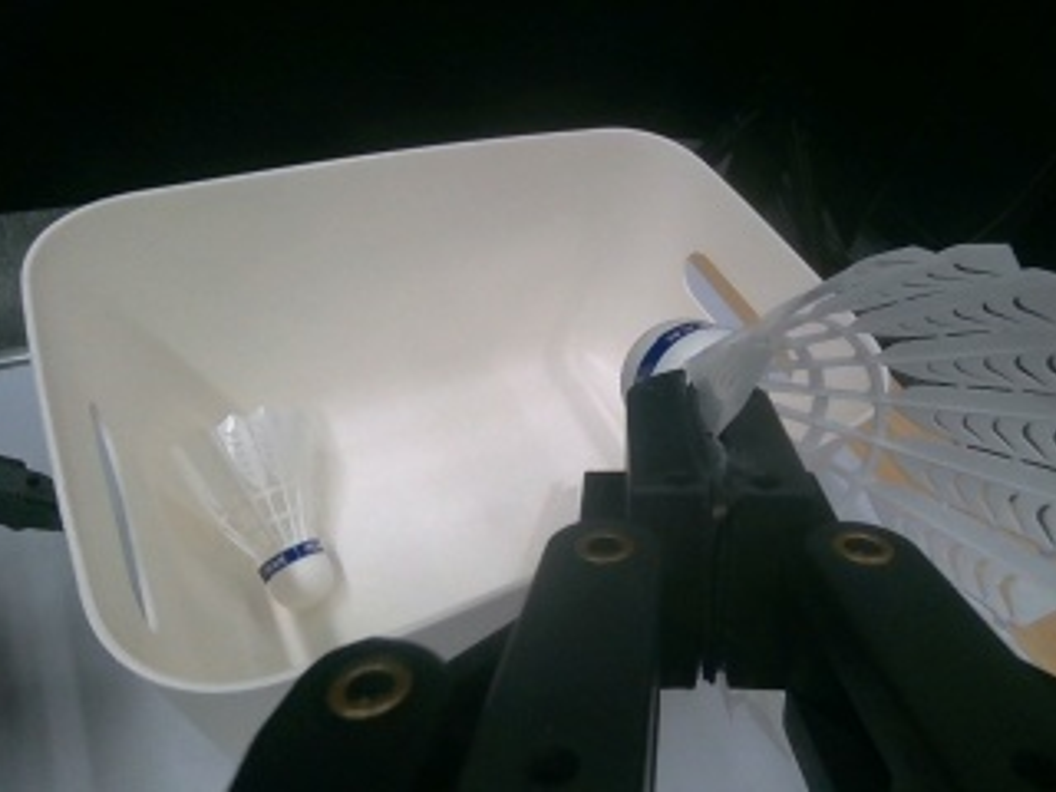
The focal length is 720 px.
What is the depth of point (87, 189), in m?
1.12
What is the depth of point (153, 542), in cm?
24.2
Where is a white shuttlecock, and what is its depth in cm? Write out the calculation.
Pixel: (249, 473)
Edges: (222, 420), (335, 571)
Apparent span = √((335 − 222)² + (571 − 420)²) = 189 px
Real span ≈ 7.7 cm
Distance from the camera = focal length × real span / apparent span = 720 × 7.7 / 189 = 29.3 cm
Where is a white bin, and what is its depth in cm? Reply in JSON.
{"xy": [414, 292], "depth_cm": 34.0}
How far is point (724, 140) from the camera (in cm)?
151.4
